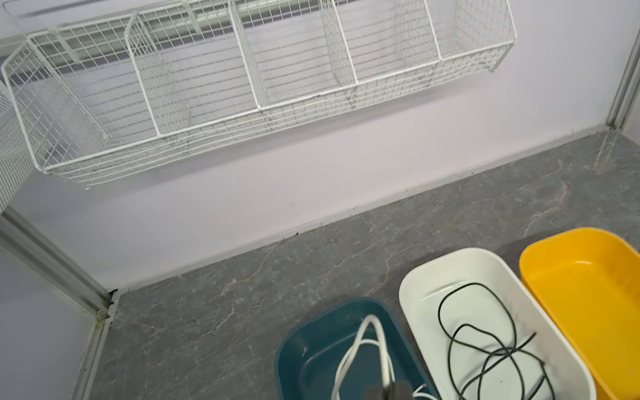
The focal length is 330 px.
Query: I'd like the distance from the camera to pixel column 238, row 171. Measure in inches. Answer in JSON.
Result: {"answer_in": 24.9}
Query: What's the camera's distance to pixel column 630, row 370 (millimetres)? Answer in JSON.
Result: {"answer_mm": 339}
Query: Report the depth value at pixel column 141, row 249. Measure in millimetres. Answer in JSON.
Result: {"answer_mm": 686}
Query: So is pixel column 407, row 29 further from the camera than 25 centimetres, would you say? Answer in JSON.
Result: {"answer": true}
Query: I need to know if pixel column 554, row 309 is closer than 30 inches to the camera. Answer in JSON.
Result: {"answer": true}
